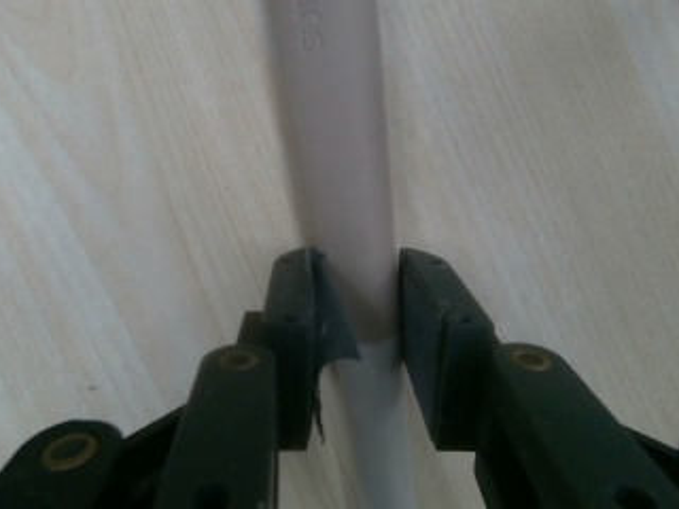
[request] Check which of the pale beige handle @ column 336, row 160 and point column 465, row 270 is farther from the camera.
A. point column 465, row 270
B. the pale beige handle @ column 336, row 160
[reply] A.
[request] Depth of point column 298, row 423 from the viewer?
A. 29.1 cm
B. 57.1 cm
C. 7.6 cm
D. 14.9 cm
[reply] C.
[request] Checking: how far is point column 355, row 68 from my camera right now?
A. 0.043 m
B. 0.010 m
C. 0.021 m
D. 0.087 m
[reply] D.
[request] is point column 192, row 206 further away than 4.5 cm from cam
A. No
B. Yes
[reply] B.
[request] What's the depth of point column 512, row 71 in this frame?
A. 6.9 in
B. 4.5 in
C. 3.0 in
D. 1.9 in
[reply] B.
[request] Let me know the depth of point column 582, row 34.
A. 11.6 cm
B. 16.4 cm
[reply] A.
